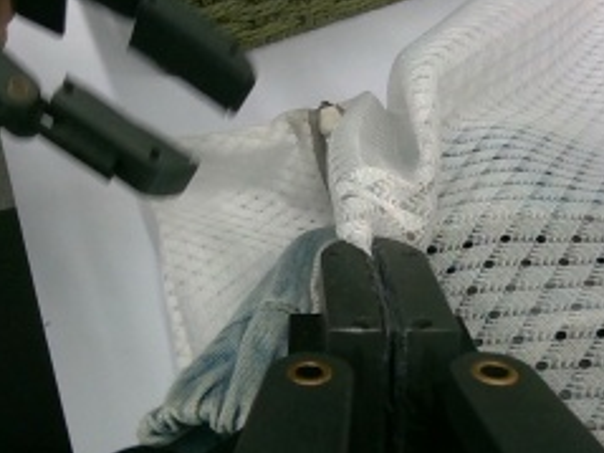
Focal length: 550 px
Is the surface at (41, 186) farther from the camera than the surface at (233, 67)? True or false? true
Estimate, in the real 3D scene, the distance from the surface at (233, 67) to the surface at (380, 94). Give it in mm. A rough figure will do. roughly 134 millimeters
What is the direct line distance between the surface at (392, 266) and the surface at (175, 226)? Give it in mm. A rough figure will do. roughly 165 millimeters
The surface at (380, 94) vs the surface at (175, 226), which is nearer the lens? the surface at (175, 226)
Depth-wise, which is further back, the surface at (392, 266) or the surface at (564, 1)? the surface at (564, 1)
how far away is the surface at (142, 302) from the surface at (564, 1)
Give it in mm. A rough figure will do. roughly 227 millimeters
camera to the surface at (142, 302) distance pls
Give it in mm. A rough figure will do. roughly 242 millimeters
